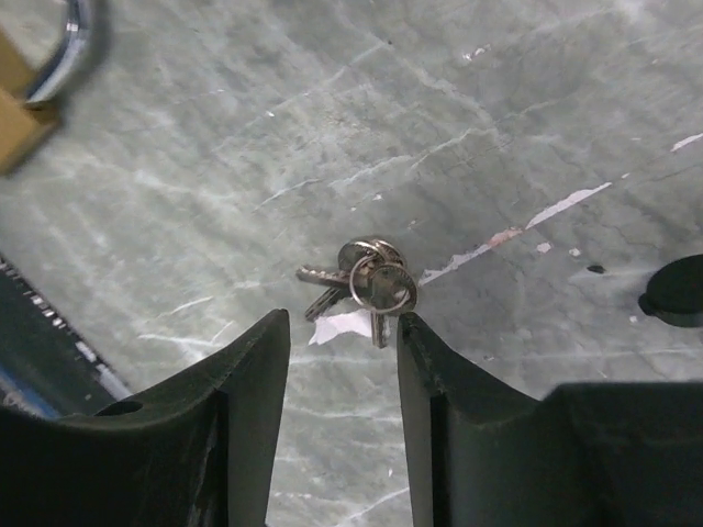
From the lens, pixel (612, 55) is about 11 centimetres away.
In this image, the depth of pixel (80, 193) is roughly 18 centimetres.
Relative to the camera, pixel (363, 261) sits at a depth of 16 centimetres.
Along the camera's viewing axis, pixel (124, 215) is 18 centimetres out.
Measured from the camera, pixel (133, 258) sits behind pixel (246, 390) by 10 centimetres.
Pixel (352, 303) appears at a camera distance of 17 centimetres.
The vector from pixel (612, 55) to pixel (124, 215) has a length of 17 centimetres.
